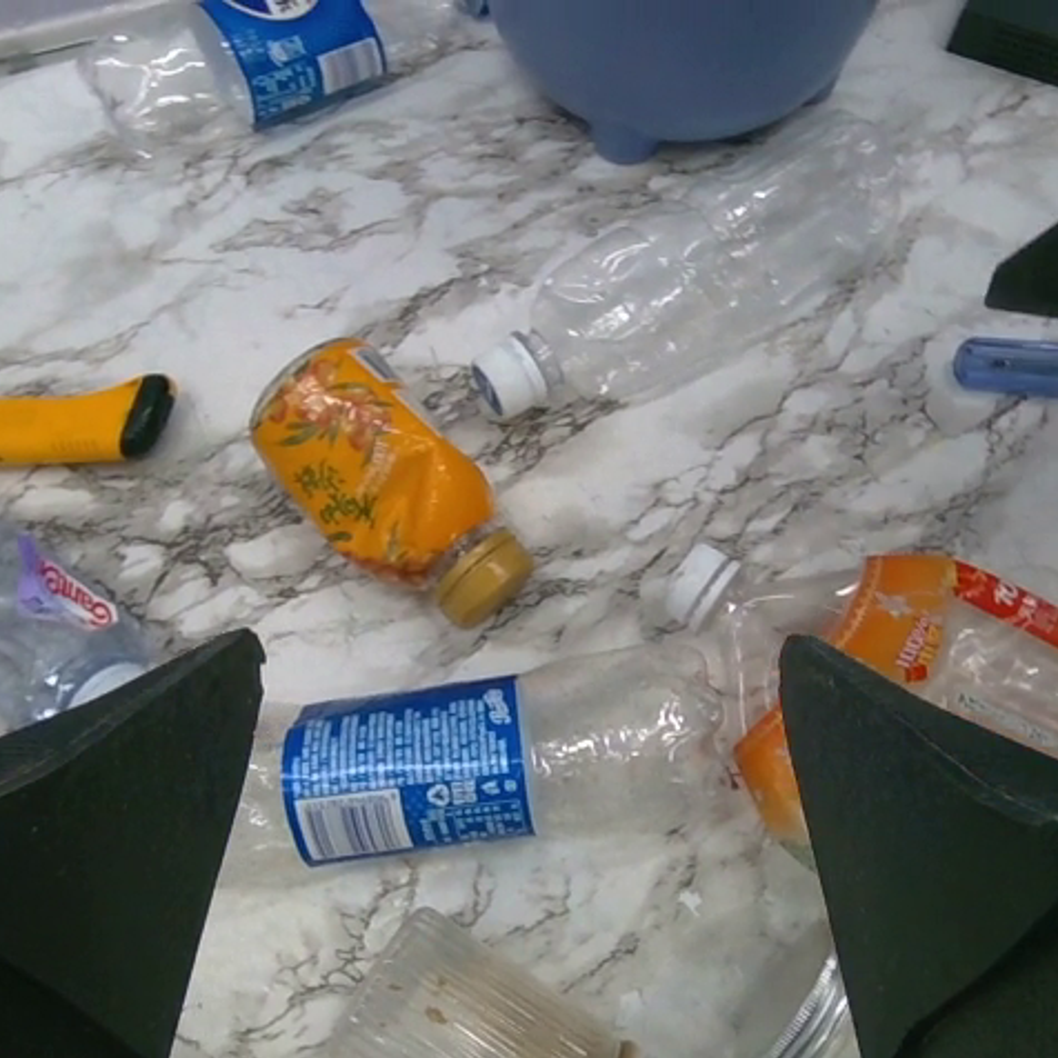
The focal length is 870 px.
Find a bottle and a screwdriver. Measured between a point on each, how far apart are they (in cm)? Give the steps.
Bottle: at (676, 290), depth ≈ 40.5 cm
Screwdriver: at (992, 365), depth ≈ 39.1 cm
Offset in the image plane ≈ 14.6 cm
Depth offset = 40.5 − 39.1 = 1.4 cm
Total distance = √(offset in the image plane² + depth offset²) = √(14.6² + 1.4²) = 14.7 cm
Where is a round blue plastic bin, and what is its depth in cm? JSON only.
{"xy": [652, 72], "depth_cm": 39.8}
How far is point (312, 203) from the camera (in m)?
0.442
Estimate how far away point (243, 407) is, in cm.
39.2
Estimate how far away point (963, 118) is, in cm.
47.4
